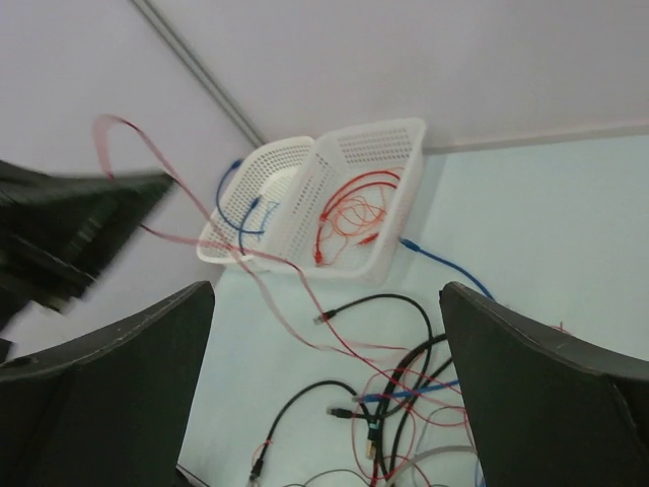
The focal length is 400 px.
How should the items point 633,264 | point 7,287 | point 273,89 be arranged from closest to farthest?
point 7,287, point 633,264, point 273,89

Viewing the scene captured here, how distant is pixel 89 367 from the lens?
74mm

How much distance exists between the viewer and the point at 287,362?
27.15 inches

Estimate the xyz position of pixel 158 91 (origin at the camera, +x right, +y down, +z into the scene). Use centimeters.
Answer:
(-36.3, -32.9, 83.9)

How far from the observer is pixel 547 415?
7.7cm

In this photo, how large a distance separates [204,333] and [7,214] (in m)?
0.169

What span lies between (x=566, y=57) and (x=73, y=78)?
826 millimetres

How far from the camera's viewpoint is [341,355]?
0.643 metres

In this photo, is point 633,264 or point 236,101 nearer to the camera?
point 633,264

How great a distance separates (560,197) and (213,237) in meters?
0.707

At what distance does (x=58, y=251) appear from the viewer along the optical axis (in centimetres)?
24.3

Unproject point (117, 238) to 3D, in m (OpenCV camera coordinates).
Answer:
(-0.136, -0.005, 0.253)

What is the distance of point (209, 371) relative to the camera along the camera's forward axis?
0.775 m

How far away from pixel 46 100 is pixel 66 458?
81.2cm

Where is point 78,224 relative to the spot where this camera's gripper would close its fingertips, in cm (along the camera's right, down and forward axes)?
(-15.2, -3.0, 9.1)

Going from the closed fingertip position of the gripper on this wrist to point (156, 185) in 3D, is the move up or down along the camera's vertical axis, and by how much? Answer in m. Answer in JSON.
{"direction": "up", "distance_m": 0.055}

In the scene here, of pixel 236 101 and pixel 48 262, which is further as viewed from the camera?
pixel 236 101

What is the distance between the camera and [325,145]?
85.8 cm

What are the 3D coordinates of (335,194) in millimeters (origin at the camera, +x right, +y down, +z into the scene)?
(14, -113, 873)

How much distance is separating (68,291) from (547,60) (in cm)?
67.4

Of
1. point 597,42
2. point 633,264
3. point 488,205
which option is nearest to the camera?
point 633,264

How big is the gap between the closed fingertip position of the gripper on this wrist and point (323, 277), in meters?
0.480

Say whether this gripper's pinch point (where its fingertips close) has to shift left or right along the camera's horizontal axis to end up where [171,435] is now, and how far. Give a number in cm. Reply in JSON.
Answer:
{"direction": "left", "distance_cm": 4.3}

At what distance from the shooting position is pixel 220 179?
97.8 cm

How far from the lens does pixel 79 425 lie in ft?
0.233

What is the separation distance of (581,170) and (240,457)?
2.307ft

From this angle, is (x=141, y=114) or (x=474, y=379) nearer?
(x=474, y=379)
